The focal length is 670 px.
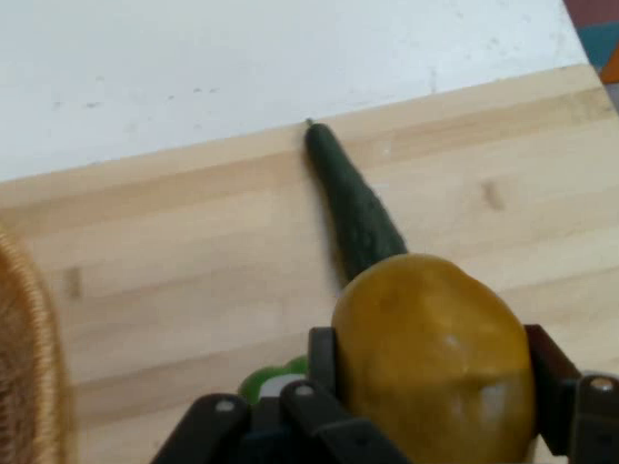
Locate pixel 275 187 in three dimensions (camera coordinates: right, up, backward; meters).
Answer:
(-0.021, 0.028, -0.410)

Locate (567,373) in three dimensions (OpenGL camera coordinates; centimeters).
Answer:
(5.8, -3.2, -15.3)

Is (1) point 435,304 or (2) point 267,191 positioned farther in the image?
(2) point 267,191

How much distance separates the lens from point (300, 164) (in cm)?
41.7

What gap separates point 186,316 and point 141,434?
6.6cm

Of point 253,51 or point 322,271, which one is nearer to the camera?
point 322,271

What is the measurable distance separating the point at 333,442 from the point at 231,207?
0.304m

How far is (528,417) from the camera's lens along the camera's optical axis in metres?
0.154

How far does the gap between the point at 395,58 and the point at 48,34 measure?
0.247 meters

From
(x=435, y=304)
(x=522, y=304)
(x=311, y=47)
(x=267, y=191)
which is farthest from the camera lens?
(x=311, y=47)

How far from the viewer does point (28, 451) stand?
1.077 feet

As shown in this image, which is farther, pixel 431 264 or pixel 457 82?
pixel 457 82

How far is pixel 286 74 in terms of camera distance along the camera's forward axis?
45.7 centimetres

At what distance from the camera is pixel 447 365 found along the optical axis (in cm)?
15.2

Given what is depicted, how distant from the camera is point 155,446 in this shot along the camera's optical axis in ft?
1.111

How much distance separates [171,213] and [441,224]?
160 millimetres

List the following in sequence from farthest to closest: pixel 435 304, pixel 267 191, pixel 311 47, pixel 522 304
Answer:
pixel 311 47 → pixel 267 191 → pixel 522 304 → pixel 435 304

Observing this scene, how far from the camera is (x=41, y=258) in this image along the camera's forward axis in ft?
1.287

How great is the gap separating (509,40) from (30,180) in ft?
1.064

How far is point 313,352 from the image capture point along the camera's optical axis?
6.66 inches

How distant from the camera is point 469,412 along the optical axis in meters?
0.148

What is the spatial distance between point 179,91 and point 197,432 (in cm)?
36.6

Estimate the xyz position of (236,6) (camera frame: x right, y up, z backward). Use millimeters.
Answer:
(-53, 163, -488)
